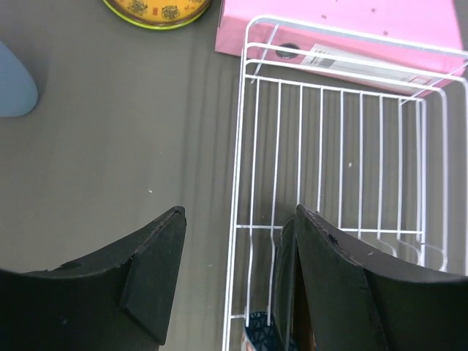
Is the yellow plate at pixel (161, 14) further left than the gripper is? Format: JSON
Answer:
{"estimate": true}
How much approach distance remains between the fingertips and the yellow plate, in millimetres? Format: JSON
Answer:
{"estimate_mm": 302}
